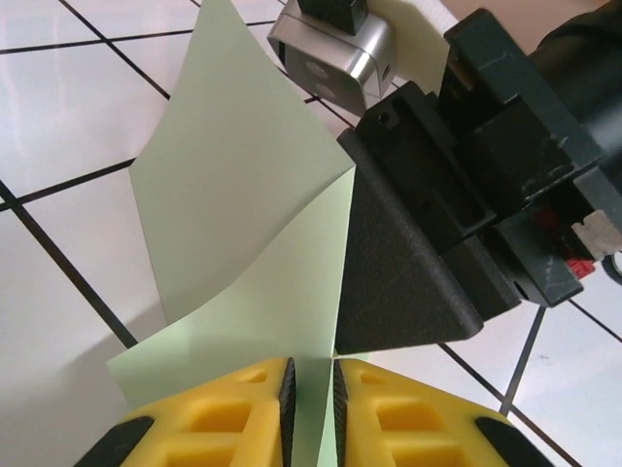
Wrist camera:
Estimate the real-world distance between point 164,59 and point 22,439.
roughly 8.8 inches
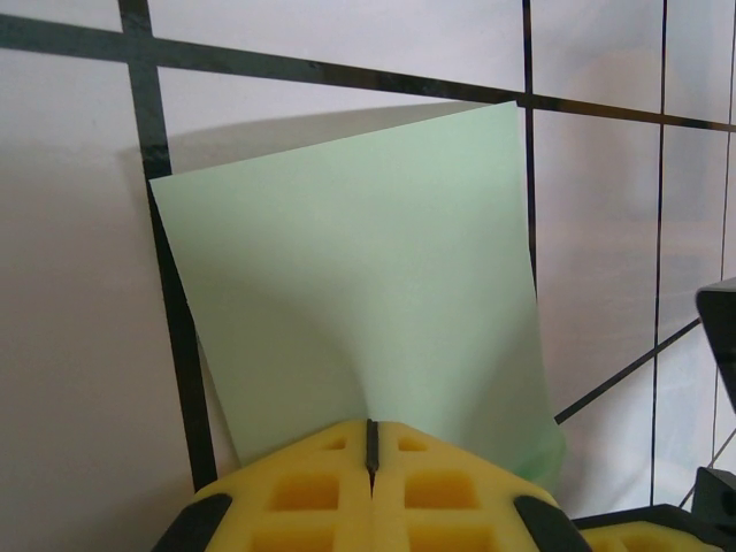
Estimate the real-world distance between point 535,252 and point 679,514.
roughly 3.1 inches
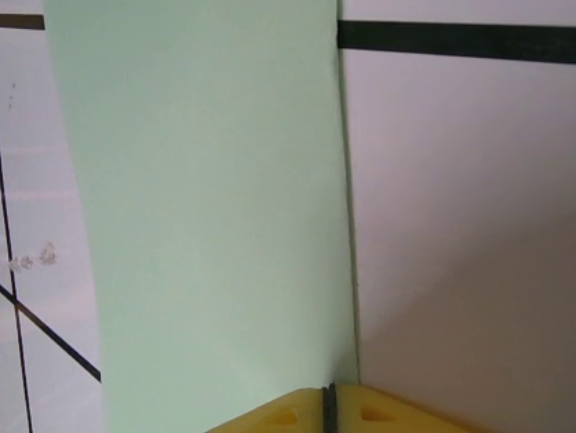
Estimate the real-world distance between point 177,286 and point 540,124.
roughly 3.5 inches
